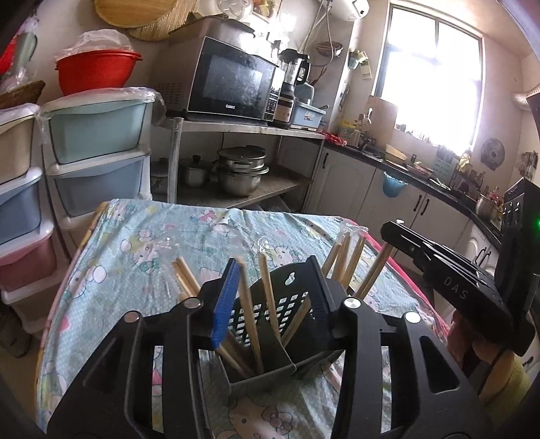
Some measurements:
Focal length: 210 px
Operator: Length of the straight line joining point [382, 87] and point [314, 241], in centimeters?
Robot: approx. 195.9 centimeters
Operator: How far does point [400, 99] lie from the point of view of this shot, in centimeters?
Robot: approx. 149.7 centimeters
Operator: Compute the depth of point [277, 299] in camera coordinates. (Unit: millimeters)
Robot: approx. 203 millimeters
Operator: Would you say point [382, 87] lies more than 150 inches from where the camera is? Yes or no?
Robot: no
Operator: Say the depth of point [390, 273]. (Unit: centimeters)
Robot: approx. 47.4 centimeters
